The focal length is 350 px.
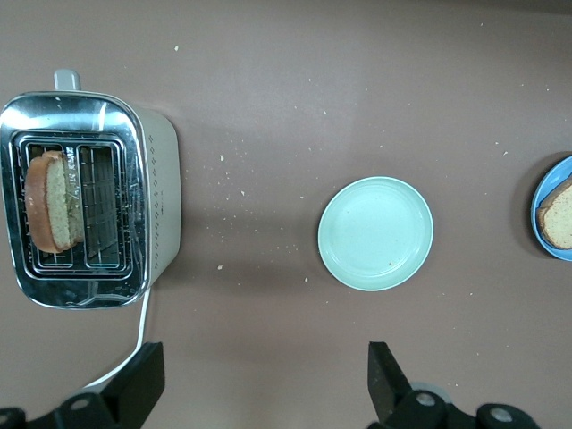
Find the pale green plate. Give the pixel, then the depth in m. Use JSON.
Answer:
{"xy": [375, 234], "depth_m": 0.602}

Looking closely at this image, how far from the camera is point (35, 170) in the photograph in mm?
335

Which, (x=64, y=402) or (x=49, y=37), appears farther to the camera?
(x=49, y=37)

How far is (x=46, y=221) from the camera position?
337 millimetres

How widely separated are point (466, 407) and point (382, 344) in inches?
27.80

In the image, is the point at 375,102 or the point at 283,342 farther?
the point at 283,342

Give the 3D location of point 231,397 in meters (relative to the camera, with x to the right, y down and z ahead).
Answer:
(-0.109, 0.337, 0.647)

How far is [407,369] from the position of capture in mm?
662

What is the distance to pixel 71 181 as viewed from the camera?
14.80 inches

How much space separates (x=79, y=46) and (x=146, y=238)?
339mm

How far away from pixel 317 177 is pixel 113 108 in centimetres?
32.2

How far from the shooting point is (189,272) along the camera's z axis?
0.595m

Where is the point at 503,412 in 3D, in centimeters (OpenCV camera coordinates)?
(5.9, 5.4, 9.5)

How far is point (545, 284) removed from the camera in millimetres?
647

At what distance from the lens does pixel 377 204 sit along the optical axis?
23.28 inches

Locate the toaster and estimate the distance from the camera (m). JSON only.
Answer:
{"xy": [156, 206], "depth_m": 0.426}

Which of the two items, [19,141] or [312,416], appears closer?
[19,141]

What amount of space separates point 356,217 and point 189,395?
1.473ft

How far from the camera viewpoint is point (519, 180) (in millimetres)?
605
